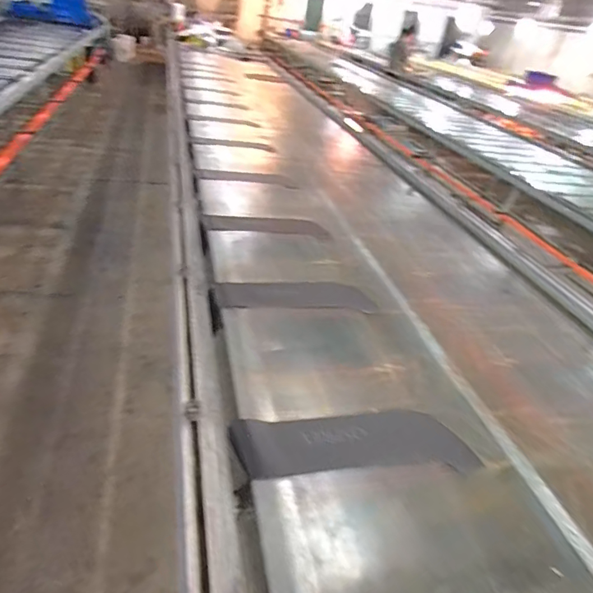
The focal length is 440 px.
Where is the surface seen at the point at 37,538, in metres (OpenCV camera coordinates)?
(-0.808, 0.754, 1.382)

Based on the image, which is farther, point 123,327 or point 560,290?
point 123,327

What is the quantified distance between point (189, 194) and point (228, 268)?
650 mm

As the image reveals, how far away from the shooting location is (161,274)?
256.0 cm

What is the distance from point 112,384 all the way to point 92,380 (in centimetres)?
10.4

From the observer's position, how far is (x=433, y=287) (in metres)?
1.560

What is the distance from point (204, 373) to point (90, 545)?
2.816 ft

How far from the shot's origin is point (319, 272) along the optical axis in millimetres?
1502

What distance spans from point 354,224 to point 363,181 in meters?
0.493

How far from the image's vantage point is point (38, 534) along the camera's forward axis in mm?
1386

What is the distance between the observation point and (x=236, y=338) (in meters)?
1.213

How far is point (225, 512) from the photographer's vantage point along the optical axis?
0.798 meters

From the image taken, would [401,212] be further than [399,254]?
Yes

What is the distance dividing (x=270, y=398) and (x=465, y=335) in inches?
26.28

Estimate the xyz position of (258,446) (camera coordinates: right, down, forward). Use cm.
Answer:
(-8.0, 31.9, 94.2)

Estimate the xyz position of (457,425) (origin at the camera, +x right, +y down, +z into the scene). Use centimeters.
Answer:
(37.7, 30.2, 104.1)

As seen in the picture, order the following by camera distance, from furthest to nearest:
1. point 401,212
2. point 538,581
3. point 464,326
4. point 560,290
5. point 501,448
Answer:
point 401,212
point 560,290
point 464,326
point 501,448
point 538,581

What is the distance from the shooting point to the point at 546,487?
928 mm

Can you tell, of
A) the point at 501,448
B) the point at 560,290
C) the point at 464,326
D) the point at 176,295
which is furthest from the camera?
the point at 560,290

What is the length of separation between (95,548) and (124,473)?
0.854 ft

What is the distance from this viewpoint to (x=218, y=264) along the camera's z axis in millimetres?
1465

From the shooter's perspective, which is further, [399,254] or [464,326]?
[399,254]

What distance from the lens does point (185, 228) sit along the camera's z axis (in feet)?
5.310
